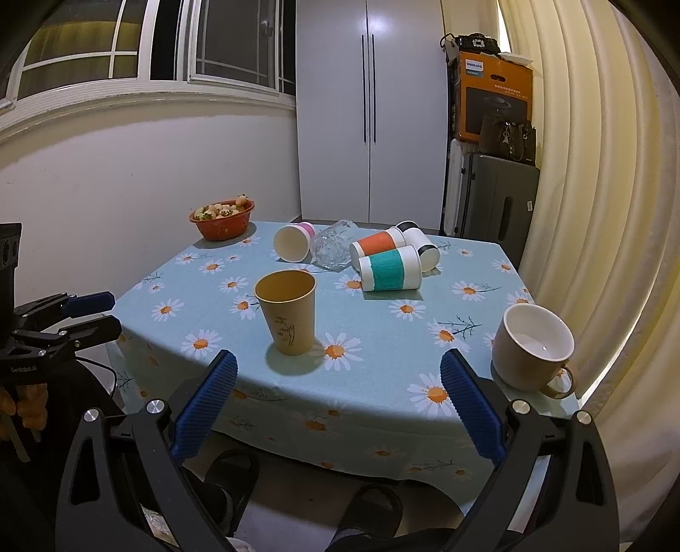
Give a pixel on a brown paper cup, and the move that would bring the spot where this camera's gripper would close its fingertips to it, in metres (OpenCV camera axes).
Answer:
[289, 316], offset (-0.051, 0.000, 0.141)

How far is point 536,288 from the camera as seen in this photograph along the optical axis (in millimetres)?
1018

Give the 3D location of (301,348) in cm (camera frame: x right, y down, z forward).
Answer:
(-4.3, 7.9, 30.4)

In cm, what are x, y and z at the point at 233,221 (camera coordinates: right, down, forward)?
(-25.8, -15.2, 60.4)

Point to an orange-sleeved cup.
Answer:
(376, 246)

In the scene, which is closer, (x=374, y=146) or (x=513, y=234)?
(x=513, y=234)

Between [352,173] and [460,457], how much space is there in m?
1.696

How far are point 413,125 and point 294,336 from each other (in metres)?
1.597

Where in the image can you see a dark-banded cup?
(421, 249)

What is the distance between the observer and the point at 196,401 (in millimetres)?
73

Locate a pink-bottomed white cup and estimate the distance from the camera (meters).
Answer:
[293,242], 0.501 meters

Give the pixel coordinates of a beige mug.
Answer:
[533, 346]

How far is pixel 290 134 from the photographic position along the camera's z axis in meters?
1.567

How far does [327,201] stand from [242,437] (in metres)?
1.650

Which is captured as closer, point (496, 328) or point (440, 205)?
point (496, 328)

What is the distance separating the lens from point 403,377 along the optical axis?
0.274m

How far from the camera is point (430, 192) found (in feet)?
5.167

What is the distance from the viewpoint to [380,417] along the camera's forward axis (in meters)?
0.241

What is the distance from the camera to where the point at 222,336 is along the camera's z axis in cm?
33.5

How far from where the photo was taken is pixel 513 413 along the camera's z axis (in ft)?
0.199

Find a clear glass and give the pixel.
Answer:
(334, 250)

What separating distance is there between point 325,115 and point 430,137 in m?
0.700
